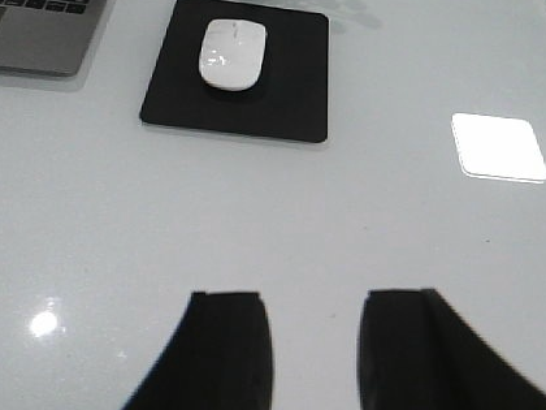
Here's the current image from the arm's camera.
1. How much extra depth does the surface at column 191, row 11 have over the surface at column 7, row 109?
12.2 centimeters
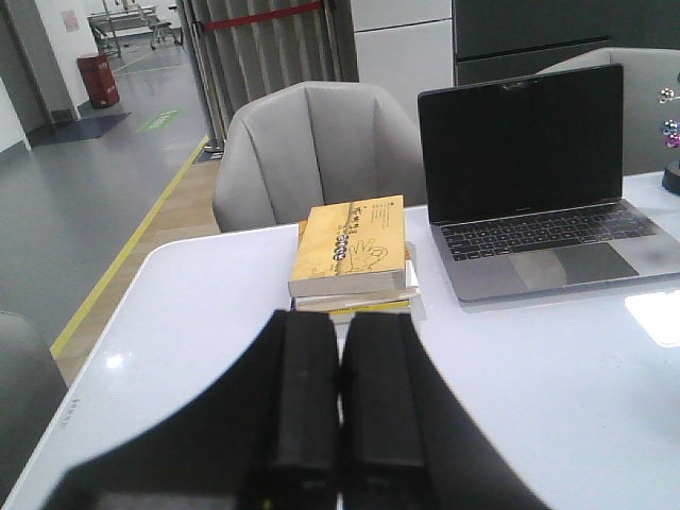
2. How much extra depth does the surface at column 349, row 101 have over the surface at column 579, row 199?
32.7 centimeters
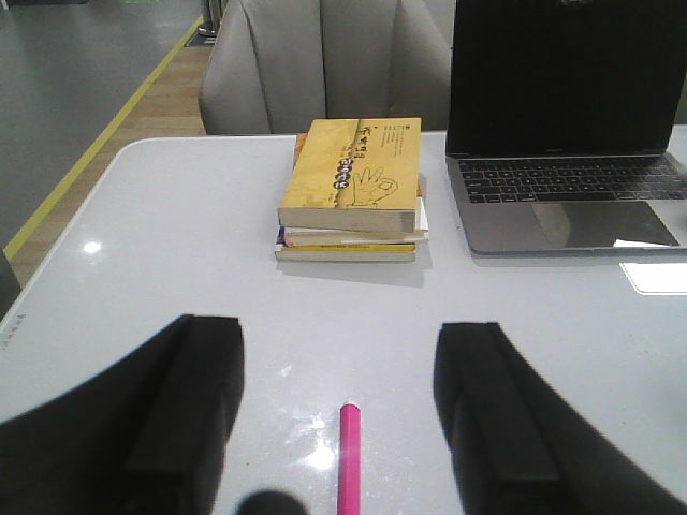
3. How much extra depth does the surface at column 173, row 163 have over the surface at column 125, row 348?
26.5 centimeters
